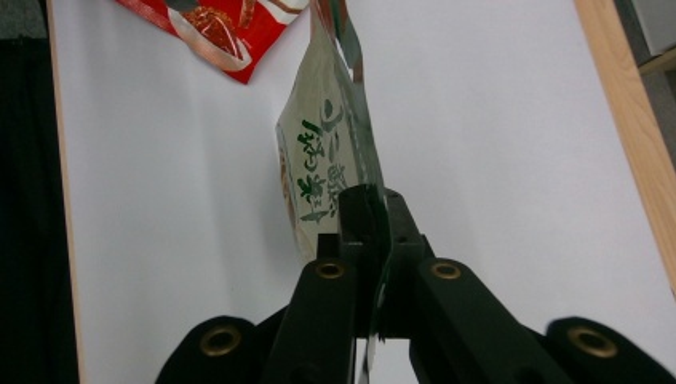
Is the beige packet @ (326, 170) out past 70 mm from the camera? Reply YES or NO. YES
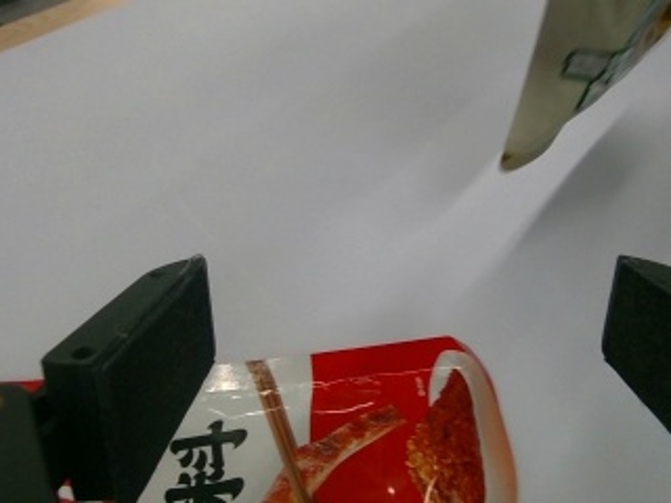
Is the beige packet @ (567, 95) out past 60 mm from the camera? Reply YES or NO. YES
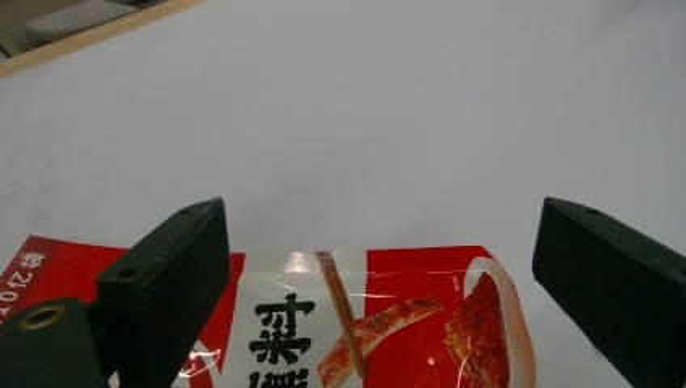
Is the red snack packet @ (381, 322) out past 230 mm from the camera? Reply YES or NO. NO
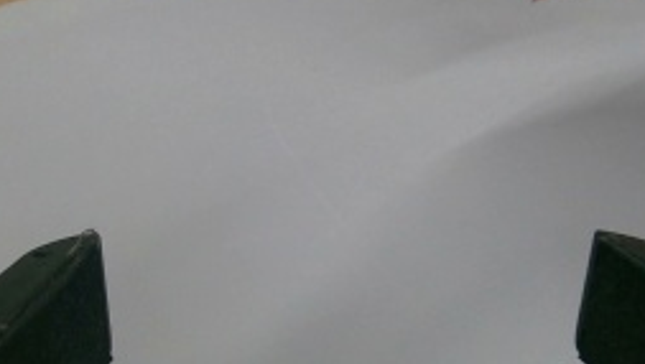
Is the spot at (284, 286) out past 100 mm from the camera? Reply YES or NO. YES
